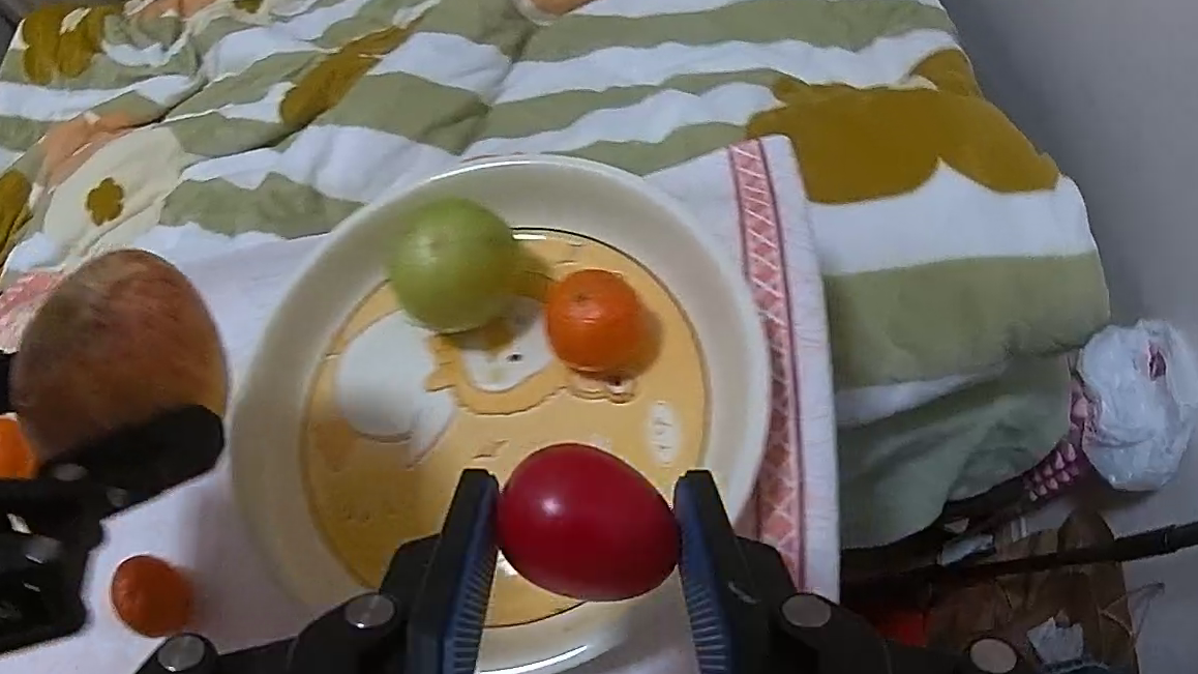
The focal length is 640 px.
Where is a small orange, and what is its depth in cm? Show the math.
Position in the image: (596, 318)
Opposite edges: (591, 268), (601, 374)
Span in the image = sqrt((601 - 591)^2 + (374 - 268)^2) = 106 px
Real span ≈ 3.7 cm
Distance from the camera = focal length * real span / span in the image = 640 * 3.7 / 106 = 22.3 cm
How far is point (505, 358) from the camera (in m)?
0.248
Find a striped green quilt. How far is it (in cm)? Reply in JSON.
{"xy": [580, 62], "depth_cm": 63.3}
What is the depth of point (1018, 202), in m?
0.330
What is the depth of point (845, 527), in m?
0.507
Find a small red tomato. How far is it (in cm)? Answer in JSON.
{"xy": [586, 535], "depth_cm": 10.3}
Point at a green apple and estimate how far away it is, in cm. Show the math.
Position in the image: (456, 266)
Opposite edges: (425, 326), (484, 207)
Span in the image = sqrt((484 - 425)^2 + (326 - 207)^2) = 133 px
Real span ≈ 4.9 cm
Distance from the camera = focal length * real span / span in the image = 640 * 4.9 / 133 = 23.6 cm
